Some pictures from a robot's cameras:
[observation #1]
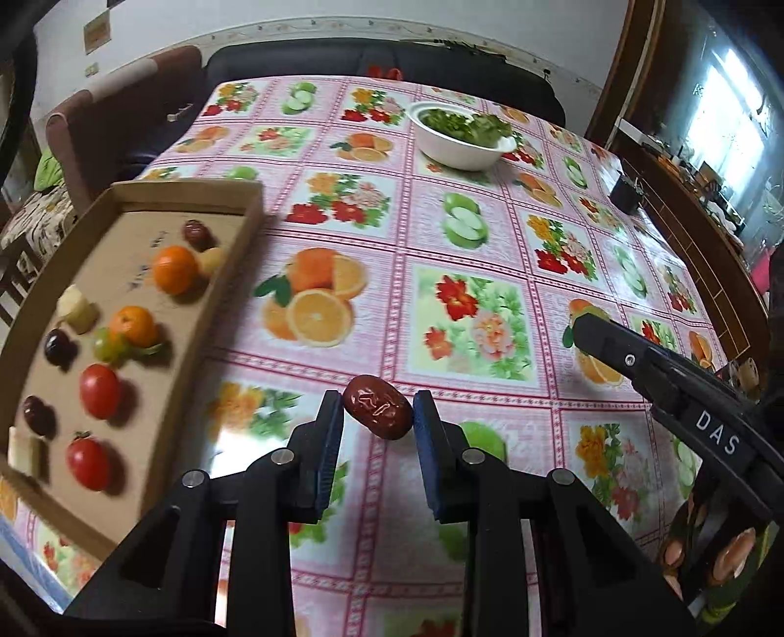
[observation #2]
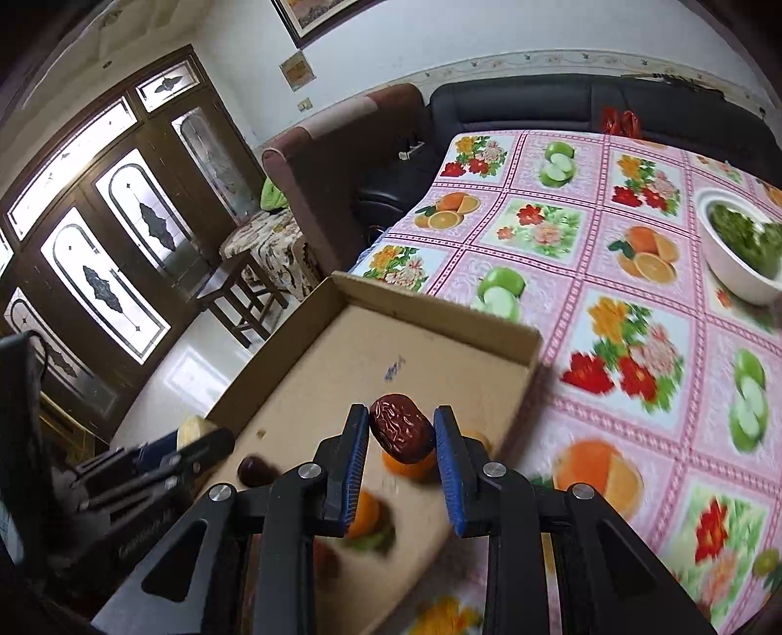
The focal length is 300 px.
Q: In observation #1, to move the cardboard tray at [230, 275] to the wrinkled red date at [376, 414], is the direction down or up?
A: Down.
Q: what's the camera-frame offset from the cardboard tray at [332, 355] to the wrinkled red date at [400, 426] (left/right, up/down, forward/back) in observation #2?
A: Right by 2.4 in, down by 0.8 in and back by 5.8 in.
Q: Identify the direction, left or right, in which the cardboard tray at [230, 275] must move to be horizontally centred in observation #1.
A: Right.
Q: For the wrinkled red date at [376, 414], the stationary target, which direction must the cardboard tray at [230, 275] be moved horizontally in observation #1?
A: Right.
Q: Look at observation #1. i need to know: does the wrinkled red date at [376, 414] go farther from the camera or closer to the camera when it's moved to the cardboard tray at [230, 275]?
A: Farther.
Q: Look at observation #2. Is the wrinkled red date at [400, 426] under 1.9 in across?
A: Yes.
